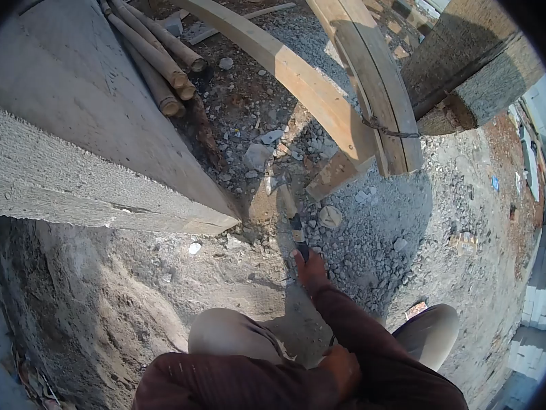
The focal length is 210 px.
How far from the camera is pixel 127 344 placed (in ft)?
1.856

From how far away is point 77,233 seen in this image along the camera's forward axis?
56.9 centimetres

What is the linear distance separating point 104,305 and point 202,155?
2.369ft

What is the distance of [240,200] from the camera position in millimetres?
670

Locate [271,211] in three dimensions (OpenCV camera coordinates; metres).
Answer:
(-0.004, 0.019, 0.659)

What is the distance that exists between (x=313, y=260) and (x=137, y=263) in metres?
0.554

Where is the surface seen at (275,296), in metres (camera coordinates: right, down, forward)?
(0.010, 0.279, 0.605)

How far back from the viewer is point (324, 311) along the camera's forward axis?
43.9 centimetres

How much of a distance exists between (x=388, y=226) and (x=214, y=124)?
706mm

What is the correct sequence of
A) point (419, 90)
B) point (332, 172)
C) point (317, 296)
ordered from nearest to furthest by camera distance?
point (419, 90), point (332, 172), point (317, 296)

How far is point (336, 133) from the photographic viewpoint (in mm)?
311

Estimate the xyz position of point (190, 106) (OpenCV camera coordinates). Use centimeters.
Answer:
(-30.3, -37.5, 68.5)

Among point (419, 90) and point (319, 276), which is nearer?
point (419, 90)

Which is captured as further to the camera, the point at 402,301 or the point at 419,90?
the point at 402,301

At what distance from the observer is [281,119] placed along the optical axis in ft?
2.235

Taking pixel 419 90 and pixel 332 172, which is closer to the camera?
pixel 419 90

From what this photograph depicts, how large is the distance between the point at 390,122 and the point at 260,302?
1.893 ft

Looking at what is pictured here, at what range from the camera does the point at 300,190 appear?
66.6cm

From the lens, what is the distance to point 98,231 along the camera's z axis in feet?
1.891

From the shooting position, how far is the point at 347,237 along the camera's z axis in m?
0.653

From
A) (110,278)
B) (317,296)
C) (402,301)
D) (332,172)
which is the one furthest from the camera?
(402,301)

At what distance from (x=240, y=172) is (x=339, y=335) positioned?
551mm

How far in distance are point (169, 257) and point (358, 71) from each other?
667 mm
